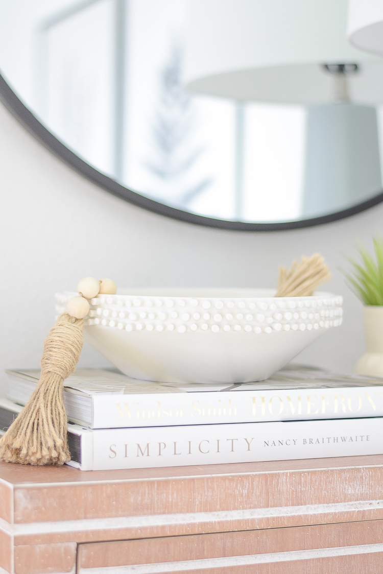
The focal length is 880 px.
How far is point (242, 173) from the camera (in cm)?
99.5
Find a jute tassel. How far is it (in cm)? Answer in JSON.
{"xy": [303, 277], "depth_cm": 83.0}
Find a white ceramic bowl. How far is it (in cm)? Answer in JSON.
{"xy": [206, 332], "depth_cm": 72.2}
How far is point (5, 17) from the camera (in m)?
0.873
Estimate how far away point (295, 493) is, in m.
0.678
